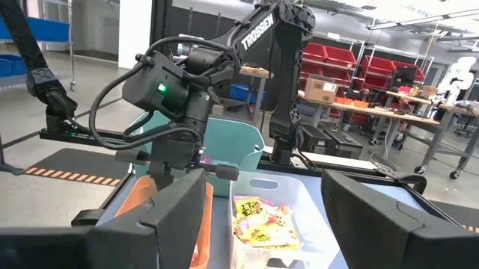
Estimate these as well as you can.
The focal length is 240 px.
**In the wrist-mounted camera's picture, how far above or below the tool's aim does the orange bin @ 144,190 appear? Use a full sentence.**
According to the wrist camera, the orange bin @ 144,190 sits relative to the claw's center line at 176 mm down.

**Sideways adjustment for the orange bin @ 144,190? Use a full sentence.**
The horizontal offset in the image from the tool tip to the orange bin @ 144,190 is 175 mm left.

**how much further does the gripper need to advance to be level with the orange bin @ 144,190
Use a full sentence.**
Depth-wise, along the approach, the orange bin @ 144,190 lies in front of the fingers by 254 mm.

